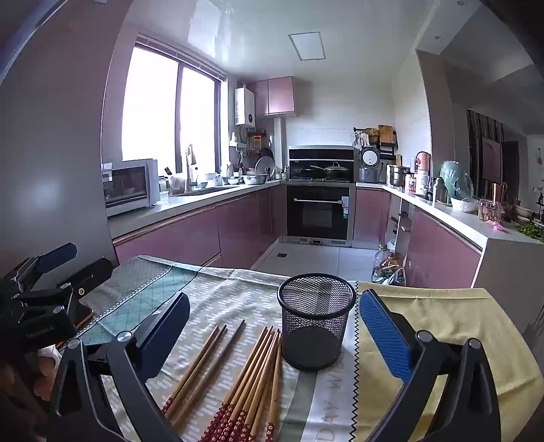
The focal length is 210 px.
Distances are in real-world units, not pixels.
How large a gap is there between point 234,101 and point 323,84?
51.03 inches

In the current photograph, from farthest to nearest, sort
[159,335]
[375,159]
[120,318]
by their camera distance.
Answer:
[375,159]
[120,318]
[159,335]

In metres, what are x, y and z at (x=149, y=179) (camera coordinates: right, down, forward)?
(-0.610, -0.276, 0.876)

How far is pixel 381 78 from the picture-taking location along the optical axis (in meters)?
1.924

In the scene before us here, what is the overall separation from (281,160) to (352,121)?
1.171 m

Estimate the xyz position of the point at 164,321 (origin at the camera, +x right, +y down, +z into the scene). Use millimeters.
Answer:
(-46, 36, 74)

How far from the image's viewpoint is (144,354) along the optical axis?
0.183 ft

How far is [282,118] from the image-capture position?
2654 mm

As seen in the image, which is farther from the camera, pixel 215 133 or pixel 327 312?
pixel 215 133

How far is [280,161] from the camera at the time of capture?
9.358ft

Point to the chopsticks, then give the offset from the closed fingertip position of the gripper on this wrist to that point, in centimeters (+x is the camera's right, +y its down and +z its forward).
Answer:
(252,381), offset (-2.5, 13.4, 7.1)

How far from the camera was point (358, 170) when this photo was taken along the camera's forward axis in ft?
8.188

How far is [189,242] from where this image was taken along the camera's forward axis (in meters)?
1.032

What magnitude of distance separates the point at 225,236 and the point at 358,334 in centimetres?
121.5

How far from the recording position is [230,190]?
147.1 centimetres

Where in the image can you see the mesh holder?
(316,326)

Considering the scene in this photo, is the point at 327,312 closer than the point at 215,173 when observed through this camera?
Yes

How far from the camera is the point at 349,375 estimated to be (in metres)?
0.201

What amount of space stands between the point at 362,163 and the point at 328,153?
1.577 feet
